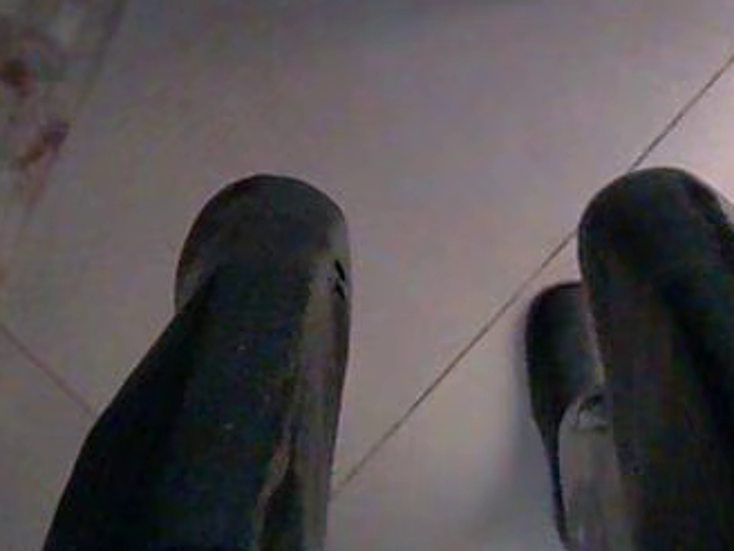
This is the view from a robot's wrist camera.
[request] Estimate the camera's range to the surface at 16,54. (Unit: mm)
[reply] 687 mm
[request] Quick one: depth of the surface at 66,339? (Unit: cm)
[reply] 70.7 cm
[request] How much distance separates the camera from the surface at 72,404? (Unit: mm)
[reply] 711 mm
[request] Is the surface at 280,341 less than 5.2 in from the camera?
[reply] yes
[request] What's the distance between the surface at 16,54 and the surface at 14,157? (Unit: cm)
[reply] 7.8 cm
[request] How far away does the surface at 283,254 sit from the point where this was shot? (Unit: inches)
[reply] 3.3 in
